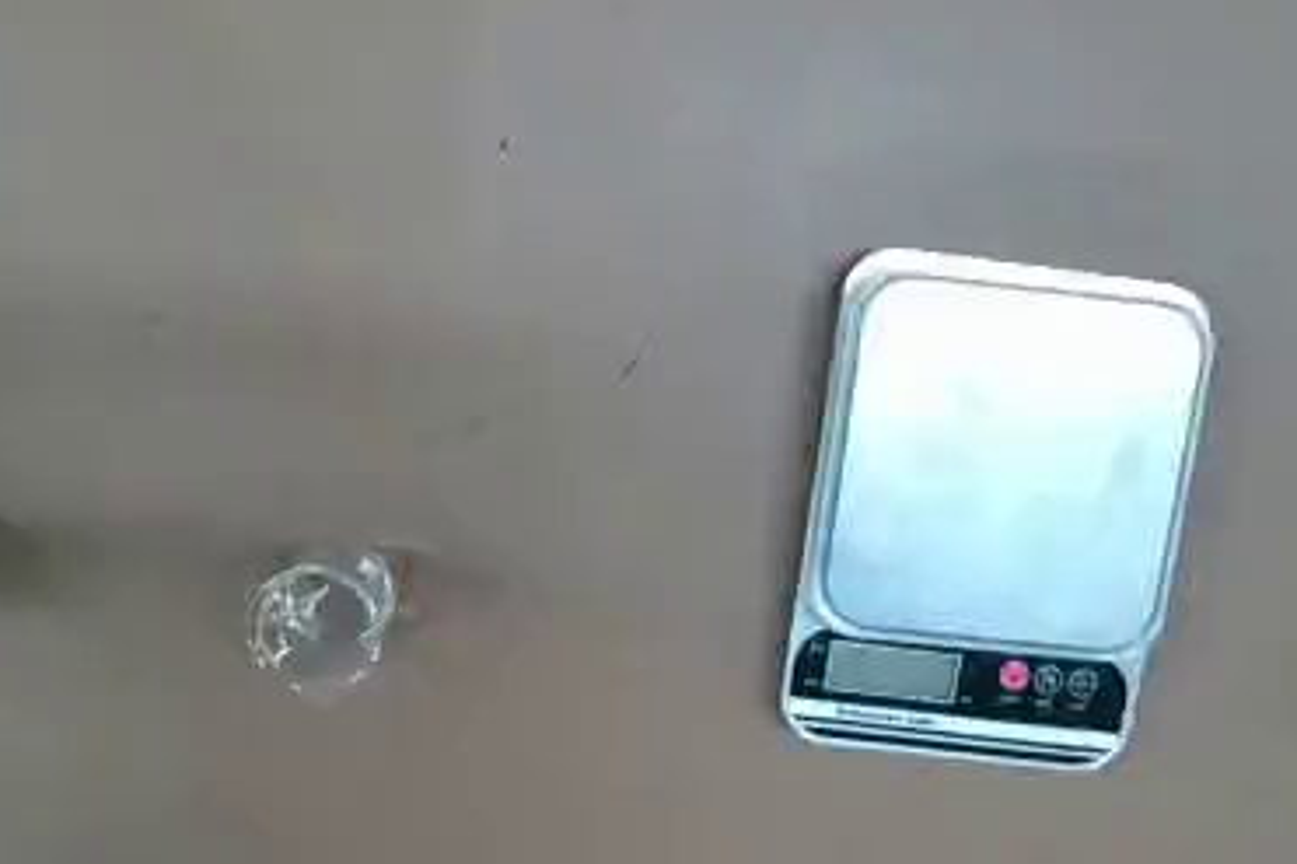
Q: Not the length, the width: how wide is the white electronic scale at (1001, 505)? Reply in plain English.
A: For the white electronic scale at (1001, 505), the width is 15 cm.
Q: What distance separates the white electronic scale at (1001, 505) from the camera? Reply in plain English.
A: From the viewpoint of this photo, the white electronic scale at (1001, 505) is 53 cm away.
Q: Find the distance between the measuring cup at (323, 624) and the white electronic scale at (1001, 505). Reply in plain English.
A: The straight-line distance between the measuring cup at (323, 624) and the white electronic scale at (1001, 505) is 28 cm.
